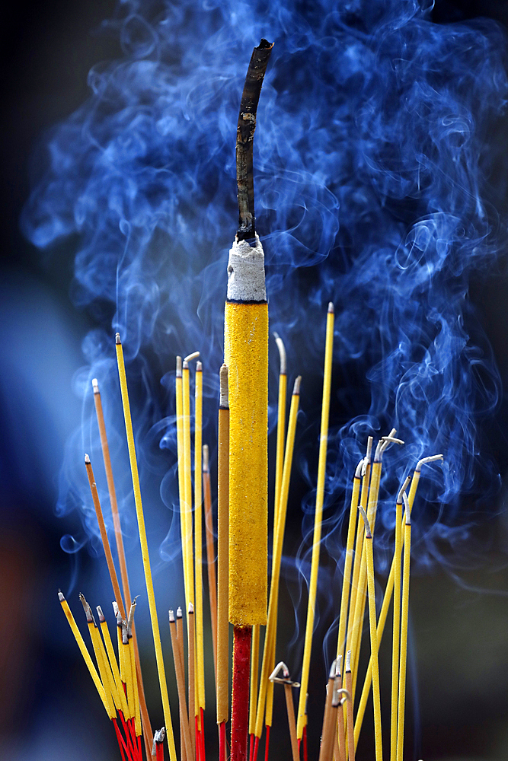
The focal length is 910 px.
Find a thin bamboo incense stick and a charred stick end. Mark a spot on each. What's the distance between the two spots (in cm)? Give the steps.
Thin bamboo incense stick: pixel (317, 517), depth ≈ 47.1 cm
Charred stick end: pixel (248, 138), depth ≈ 41.6 cm
Offset across the image ≈ 18.5 cm
Depth offset = 47.1 − 41.6 = 5.5 cm
Straight-line distance = √(offset across the image² + depth offset²) = √(18.5² + 5.5²) = 19.3 cm
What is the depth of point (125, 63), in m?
0.630
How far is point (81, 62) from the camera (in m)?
0.626
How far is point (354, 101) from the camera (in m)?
0.621
